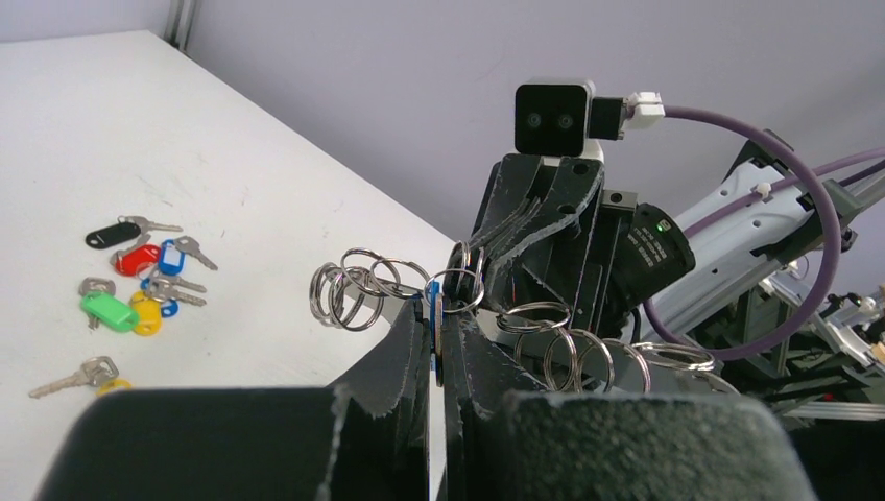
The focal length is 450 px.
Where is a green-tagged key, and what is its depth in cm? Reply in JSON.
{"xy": [99, 303], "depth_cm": 38.8}
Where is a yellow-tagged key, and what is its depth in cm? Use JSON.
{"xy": [145, 307], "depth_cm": 41.0}
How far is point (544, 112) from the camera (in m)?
0.257
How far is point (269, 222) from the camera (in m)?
0.571
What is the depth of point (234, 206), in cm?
55.9
